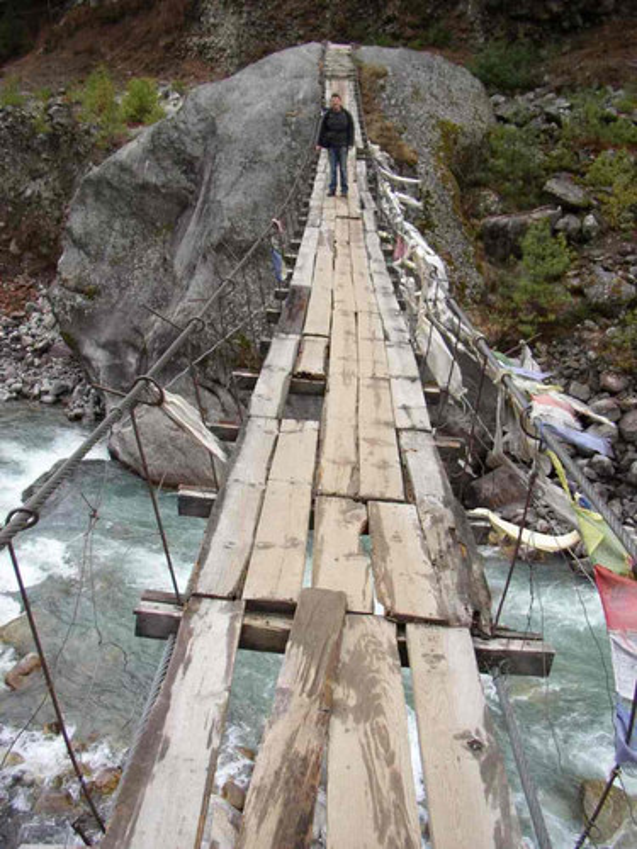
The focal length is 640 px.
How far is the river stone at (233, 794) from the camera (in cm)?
438.7
